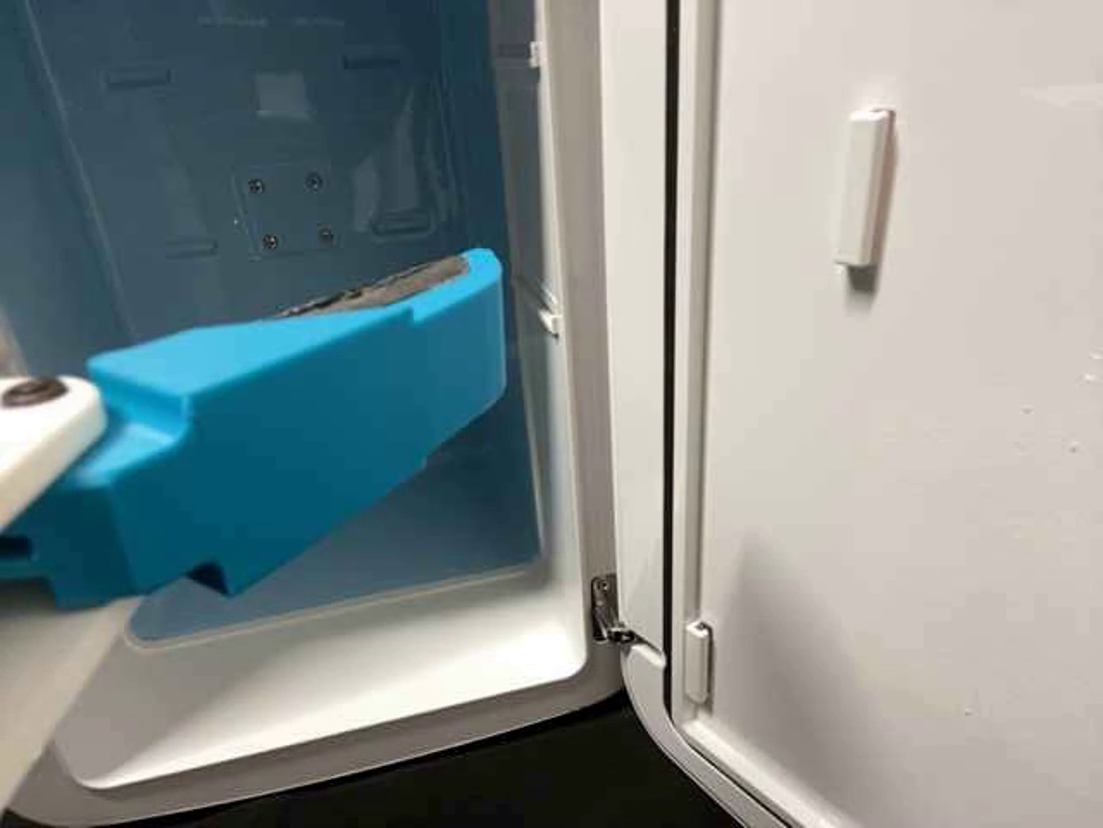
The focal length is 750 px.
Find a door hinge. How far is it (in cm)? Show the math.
Location: (610, 630)
Endpoints: (594, 578), (617, 643)
Size in the image = √((617 - 594)² + (643 - 578)²) = 69 px
True size ≈ 2.8 cm
Depth = focal length × true size / size in the image = 750 × 2.8 / 69 = 30.4 cm
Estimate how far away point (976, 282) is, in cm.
16.3
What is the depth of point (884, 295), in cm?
18.1
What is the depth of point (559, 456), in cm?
31.7
